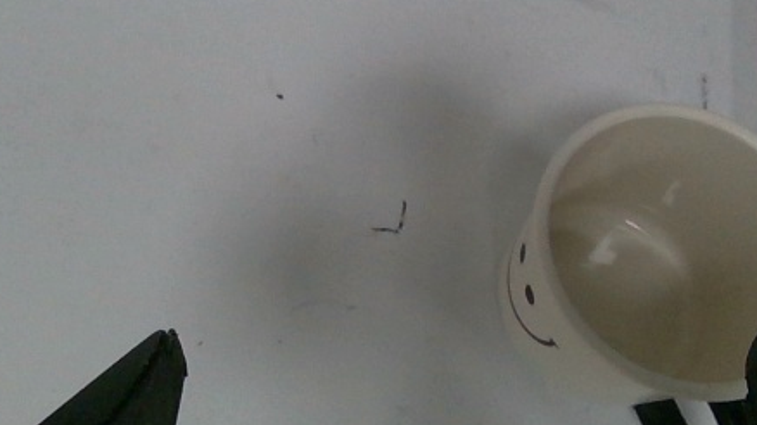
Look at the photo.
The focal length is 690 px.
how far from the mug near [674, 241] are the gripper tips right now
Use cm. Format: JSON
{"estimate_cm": 22.4}
